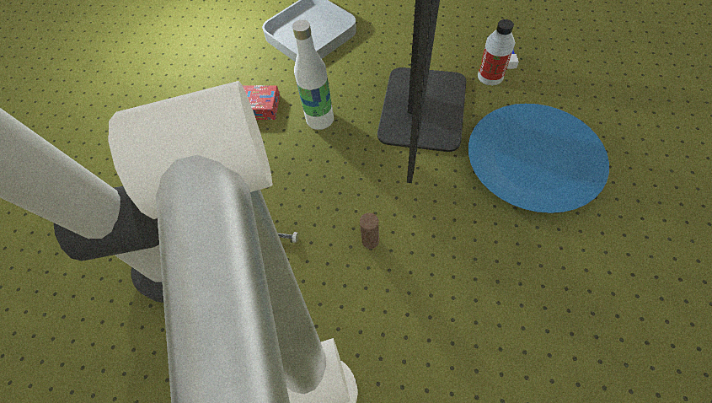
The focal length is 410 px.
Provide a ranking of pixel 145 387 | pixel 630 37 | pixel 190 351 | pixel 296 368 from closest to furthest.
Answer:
pixel 190 351 → pixel 296 368 → pixel 145 387 → pixel 630 37

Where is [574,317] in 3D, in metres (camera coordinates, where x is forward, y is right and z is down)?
(0.642, 0.344, 0.182)

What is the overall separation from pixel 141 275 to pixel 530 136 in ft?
2.51

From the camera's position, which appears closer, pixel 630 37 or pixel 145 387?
pixel 145 387

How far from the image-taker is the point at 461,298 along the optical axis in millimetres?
667

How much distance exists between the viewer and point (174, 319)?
0.656ft

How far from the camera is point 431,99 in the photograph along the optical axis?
875 mm

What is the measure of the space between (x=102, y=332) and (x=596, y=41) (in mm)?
1175

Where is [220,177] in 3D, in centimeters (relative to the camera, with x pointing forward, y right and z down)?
(23.4, -7.8, -1.4)

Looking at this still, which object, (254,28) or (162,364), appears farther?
(254,28)

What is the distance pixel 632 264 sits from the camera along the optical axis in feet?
2.23

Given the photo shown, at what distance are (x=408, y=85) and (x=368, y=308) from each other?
1.638 feet

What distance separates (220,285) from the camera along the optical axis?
0.667ft

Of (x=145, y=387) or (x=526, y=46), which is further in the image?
(x=526, y=46)

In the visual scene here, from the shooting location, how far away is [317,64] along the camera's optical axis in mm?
735

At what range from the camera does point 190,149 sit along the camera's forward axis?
0.766 feet

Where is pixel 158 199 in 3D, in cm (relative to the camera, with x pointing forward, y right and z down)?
(23.5, -11.4, -0.1)

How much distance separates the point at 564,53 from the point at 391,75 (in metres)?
0.40

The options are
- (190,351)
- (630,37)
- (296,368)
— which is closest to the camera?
(190,351)

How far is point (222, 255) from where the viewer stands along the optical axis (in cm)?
21.2

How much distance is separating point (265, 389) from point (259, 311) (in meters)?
0.04

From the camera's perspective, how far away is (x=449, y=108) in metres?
0.86

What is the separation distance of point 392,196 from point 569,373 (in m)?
0.40
